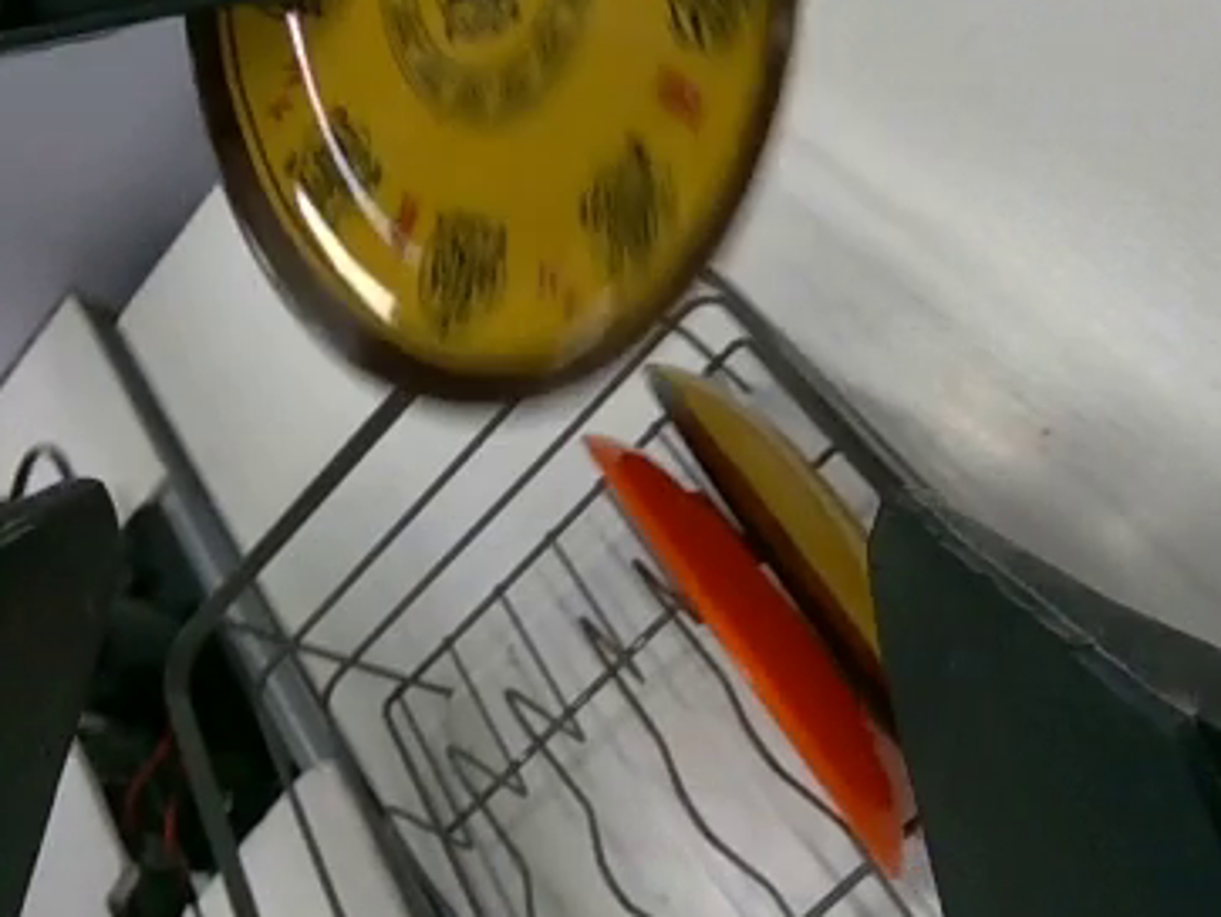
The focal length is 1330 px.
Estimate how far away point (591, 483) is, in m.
0.532
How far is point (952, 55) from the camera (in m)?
0.501
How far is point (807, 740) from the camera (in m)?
0.311
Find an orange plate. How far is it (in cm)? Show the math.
Location: (747, 608)
Edges: (635, 452), (903, 828)
Size in the image = sqrt((903 - 635)^2 + (828 - 452)^2) = 462 px
True size: about 11.5 cm
Depth = focal length * true size / size in the image = 1330 * 11.5 / 462 = 33.1 cm
